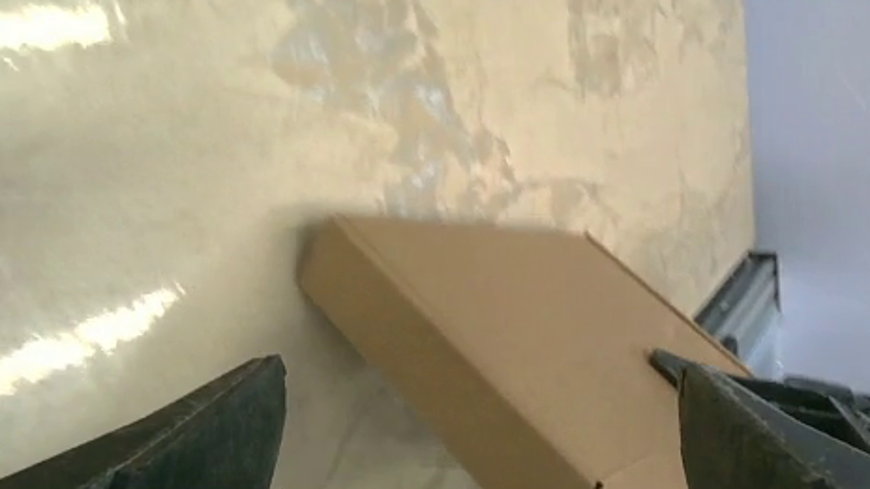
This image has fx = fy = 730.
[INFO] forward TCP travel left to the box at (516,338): 6.6cm.
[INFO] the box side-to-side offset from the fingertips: 0.8cm to the right.
